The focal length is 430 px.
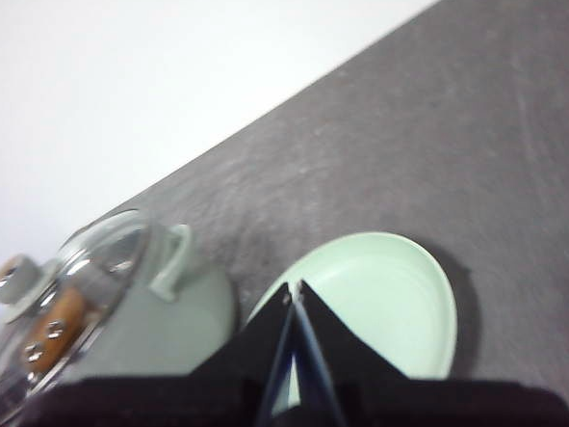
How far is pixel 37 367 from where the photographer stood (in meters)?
0.325

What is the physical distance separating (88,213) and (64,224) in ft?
0.274

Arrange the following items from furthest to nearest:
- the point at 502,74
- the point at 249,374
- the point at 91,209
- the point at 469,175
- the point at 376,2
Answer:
the point at 91,209 → the point at 376,2 → the point at 502,74 → the point at 469,175 → the point at 249,374

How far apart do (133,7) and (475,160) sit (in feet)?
2.063

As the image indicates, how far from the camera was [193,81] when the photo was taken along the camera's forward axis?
2.656 feet

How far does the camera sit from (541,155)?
0.342 m

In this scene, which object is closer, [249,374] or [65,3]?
[249,374]

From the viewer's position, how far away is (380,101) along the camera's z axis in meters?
0.571

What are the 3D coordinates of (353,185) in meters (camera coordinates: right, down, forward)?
(0.078, -0.031, 0.484)

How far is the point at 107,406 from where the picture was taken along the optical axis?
2.11 inches

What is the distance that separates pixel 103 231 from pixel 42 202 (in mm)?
703

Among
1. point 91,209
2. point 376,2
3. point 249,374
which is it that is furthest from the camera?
point 91,209

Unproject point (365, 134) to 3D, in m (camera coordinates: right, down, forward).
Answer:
(0.101, -0.099, 0.540)

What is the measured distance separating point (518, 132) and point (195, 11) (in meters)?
0.563

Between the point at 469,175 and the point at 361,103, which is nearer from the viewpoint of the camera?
the point at 469,175

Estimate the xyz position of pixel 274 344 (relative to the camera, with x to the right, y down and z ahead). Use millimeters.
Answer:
(-2, 27, 91)

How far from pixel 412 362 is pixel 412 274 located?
70 mm

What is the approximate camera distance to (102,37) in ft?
2.556

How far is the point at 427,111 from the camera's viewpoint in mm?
485

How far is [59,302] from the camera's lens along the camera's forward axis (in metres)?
0.365

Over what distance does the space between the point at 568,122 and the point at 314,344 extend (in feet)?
1.158

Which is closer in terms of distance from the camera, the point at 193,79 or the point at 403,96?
the point at 403,96

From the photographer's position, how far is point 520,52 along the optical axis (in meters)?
0.447
